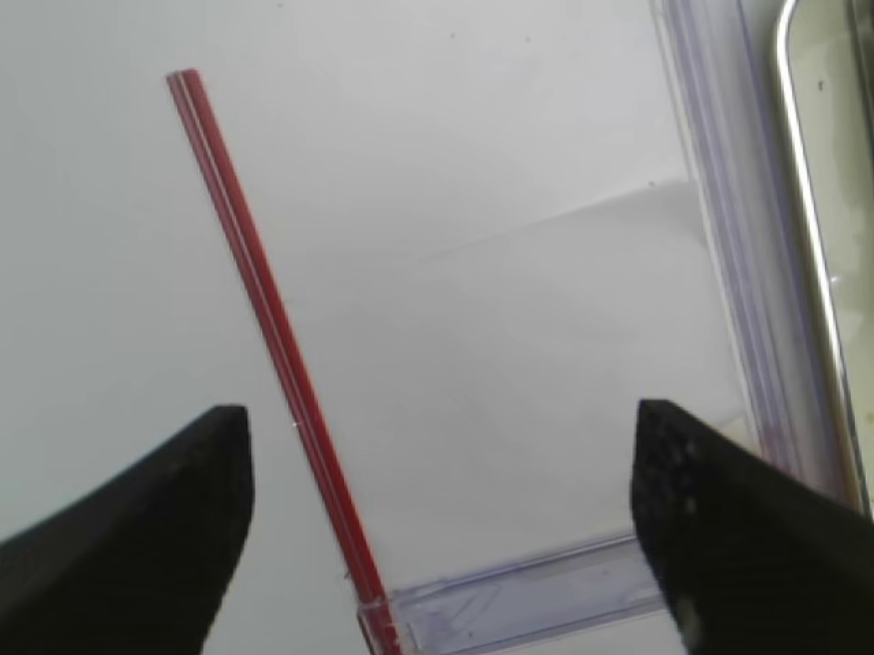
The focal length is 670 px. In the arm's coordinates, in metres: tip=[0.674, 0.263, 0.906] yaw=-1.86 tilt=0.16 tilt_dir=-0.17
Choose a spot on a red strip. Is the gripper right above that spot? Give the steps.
Red strip: at (282, 337)
Going straight down, the gripper lands at: (443, 299)
Error right in the image ≈ -0.060 m
Error up in the image ≈ -0.014 m
Image right, in the arm's axes = (cos(yaw), sin(yaw)) = (cos(-1.86), sin(-1.86)) = (-0.285, -0.958)
Image up, in the arm's axes = (-sin(yaw), cos(yaw)) = (0.958, -0.285)
Move = error right × image right + error up × image up = -0.060 × (-0.285, -0.958) + (-0.014) × (0.958, -0.285) = (0.004, 0.061) m
Goal = tip + move = (0.674, 0.263) + (0.004, 0.061) = (0.678, 0.324) m
Distance to move = √(0.004² + 0.061²) = 0.061 m
Lined up (within 0.02 m)? 0.061 ≥ 0.02, so no
